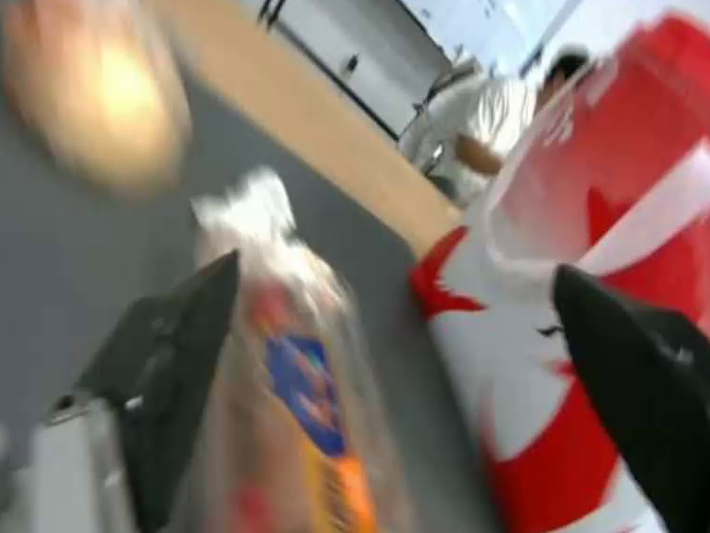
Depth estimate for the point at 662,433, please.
88 mm
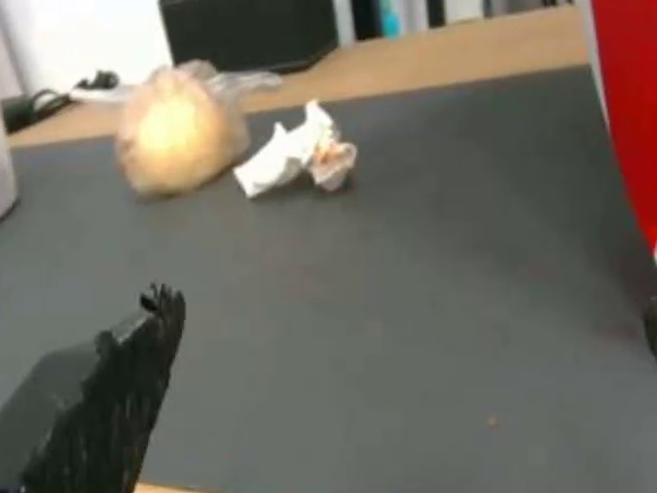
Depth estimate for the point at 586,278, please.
239 mm
